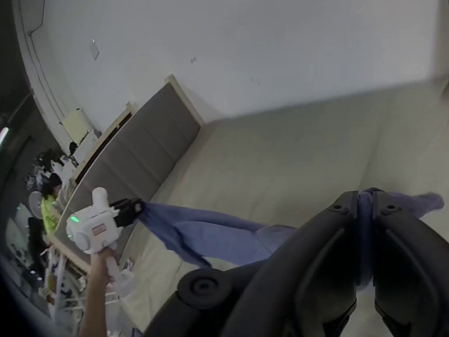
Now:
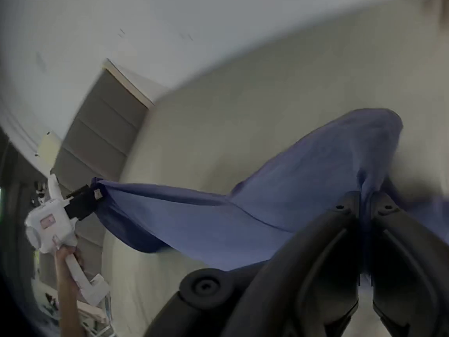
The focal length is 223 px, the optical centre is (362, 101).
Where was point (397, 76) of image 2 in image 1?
[419, 147]
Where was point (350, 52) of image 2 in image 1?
[391, 125]
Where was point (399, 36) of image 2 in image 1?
[424, 119]
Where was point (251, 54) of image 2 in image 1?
[313, 109]
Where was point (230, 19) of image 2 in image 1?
[297, 76]
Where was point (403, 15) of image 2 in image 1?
[428, 102]
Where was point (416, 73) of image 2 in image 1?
[431, 147]
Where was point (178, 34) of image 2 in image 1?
[250, 76]
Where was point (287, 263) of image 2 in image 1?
on the gripper
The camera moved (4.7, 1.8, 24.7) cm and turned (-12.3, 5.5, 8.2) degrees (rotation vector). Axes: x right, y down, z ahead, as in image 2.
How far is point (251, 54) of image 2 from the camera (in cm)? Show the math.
Match in image 1: (313, 109)
Lens distortion: too large to triangulate
Depth ≈ 61.9 cm
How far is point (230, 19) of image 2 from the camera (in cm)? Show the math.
Match in image 1: (297, 76)
Lens distortion: too large to triangulate
Depth ≈ 65.5 cm
